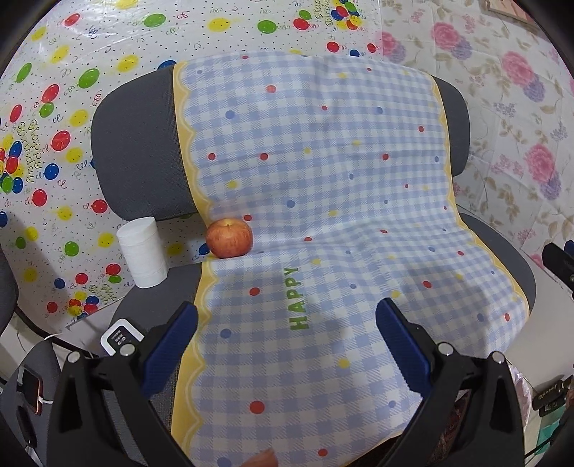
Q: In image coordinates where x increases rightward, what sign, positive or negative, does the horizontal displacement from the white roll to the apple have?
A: positive
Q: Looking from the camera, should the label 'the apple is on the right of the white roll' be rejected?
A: no
